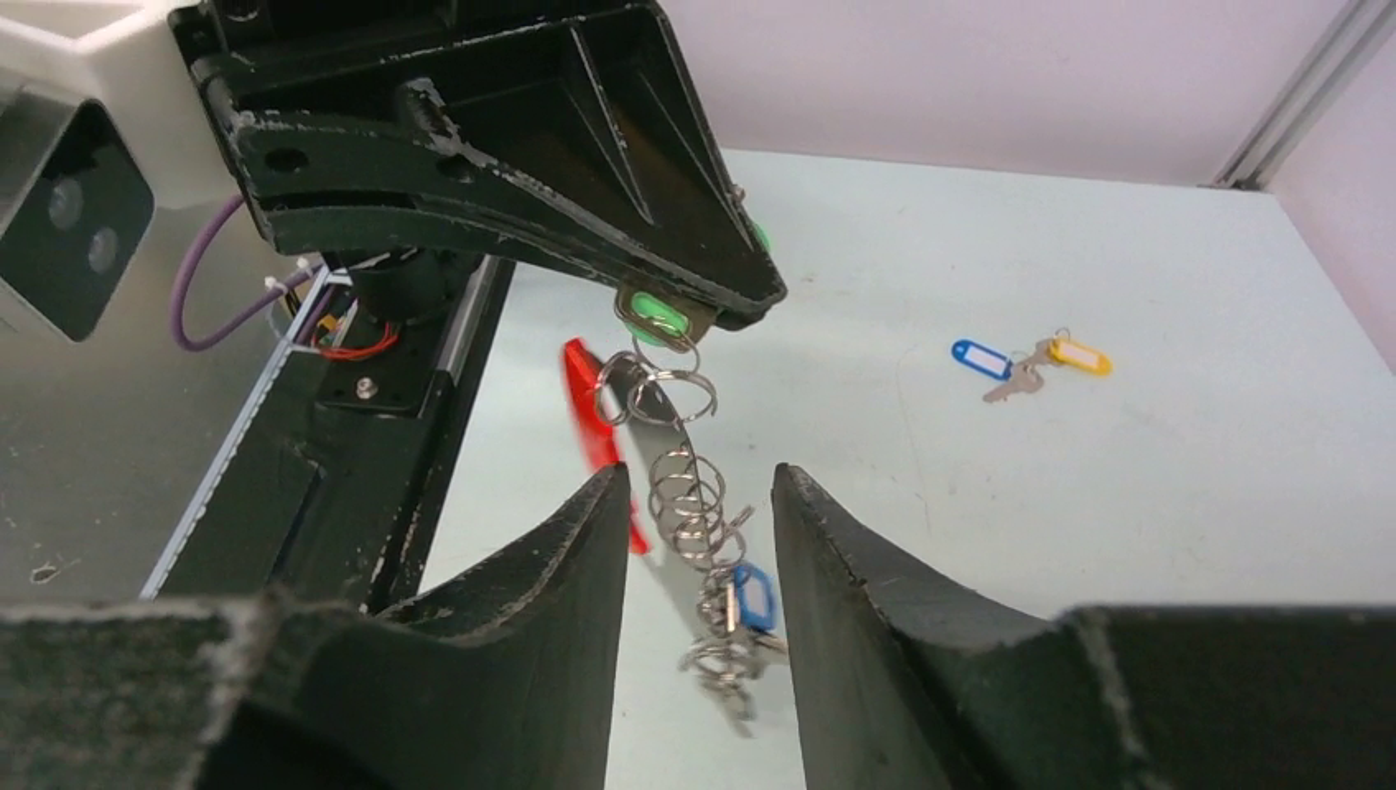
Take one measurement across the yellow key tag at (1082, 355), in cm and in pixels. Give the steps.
Physical span ~ 5.0 cm
Endpoints: (1047, 345), (1112, 365)
Apparent span = sqrt((1112 - 1047)**2 + (365 - 345)**2) = 68 px
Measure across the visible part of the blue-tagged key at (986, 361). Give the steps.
Physical span ~ 4.7 cm
Endpoints: (952, 344), (1009, 373)
Apparent span = sqrt((1009 - 952)**2 + (373 - 344)**2) = 64 px
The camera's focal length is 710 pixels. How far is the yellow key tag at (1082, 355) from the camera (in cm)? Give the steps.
Distance from the camera = focal length * physical span / apparent span = 710 * 5.0 / 68 = 52.2 cm
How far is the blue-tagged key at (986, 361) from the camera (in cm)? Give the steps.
Distance from the camera = focal length * physical span / apparent span = 710 * 4.7 / 64 = 52.1 cm
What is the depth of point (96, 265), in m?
0.15
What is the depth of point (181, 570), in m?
0.41
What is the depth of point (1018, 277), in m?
0.59
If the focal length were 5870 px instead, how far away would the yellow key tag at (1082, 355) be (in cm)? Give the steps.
Distance from the camera = focal length * physical span / apparent span = 5870 * 5.0 / 68 = 431.6 cm
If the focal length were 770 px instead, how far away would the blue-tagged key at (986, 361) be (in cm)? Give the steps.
Distance from the camera = focal length * physical span / apparent span = 770 * 4.7 / 64 = 56.5 cm
